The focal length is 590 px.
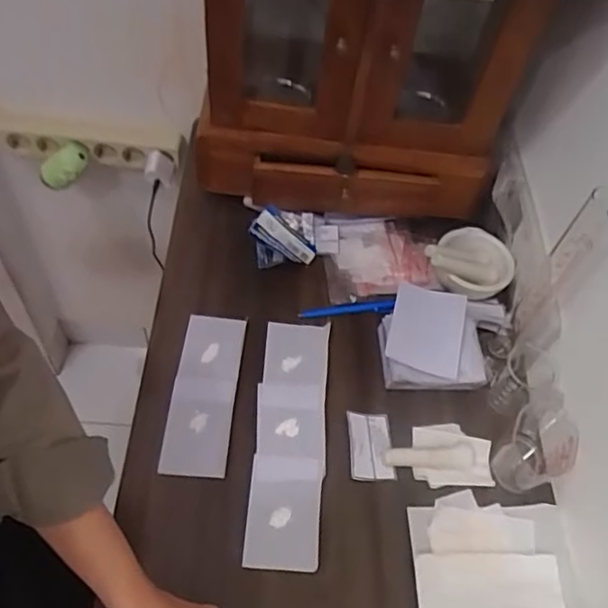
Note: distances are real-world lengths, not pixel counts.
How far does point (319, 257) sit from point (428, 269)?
0.143 m

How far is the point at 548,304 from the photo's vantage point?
2.074ft

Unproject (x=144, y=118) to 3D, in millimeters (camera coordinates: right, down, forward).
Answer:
(-259, -301, 954)

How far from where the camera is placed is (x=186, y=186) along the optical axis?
786 mm

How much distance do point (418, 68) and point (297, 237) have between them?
366 mm

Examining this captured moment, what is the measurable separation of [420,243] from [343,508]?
1.265ft

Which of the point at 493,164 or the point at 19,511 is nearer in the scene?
the point at 19,511

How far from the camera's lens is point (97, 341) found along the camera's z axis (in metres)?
1.542

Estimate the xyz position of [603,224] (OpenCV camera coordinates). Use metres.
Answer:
(0.274, -0.073, 0.538)

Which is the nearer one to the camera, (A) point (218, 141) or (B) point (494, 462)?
(B) point (494, 462)

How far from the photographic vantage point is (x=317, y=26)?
0.740 metres

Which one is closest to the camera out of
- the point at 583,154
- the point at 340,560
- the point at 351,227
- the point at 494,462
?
the point at 340,560

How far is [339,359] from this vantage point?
2.280ft

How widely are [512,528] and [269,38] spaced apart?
0.671 m

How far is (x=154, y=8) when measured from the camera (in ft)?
2.762

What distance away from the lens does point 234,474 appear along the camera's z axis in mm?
605

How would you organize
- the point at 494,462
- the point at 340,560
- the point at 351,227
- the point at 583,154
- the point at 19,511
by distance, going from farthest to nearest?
the point at 351,227 → the point at 583,154 → the point at 494,462 → the point at 340,560 → the point at 19,511

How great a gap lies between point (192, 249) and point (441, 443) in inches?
15.07

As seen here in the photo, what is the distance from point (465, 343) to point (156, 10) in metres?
0.636

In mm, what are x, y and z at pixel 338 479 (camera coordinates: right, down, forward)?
(36, 183, 610)

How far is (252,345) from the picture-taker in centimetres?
70.1

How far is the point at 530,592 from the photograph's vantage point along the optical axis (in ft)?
1.812
